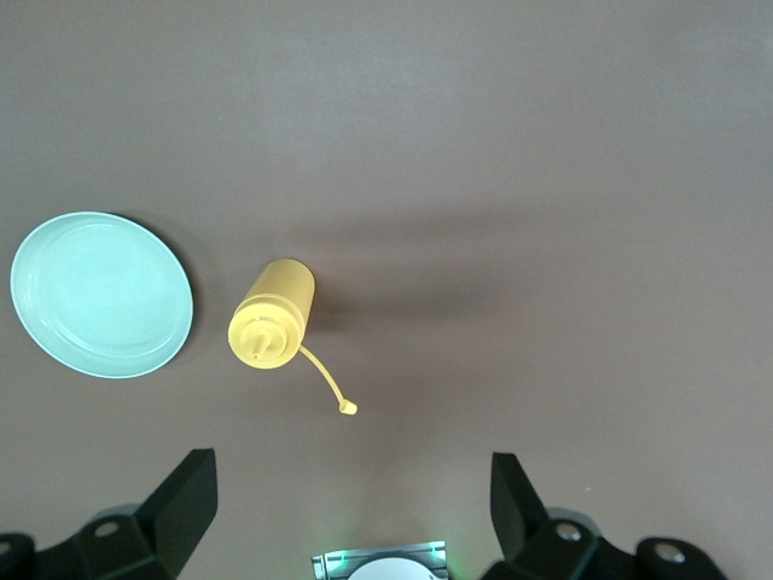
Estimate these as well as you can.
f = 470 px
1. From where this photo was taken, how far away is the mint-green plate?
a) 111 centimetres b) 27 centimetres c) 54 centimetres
c)
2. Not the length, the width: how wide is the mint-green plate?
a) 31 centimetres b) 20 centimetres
b)
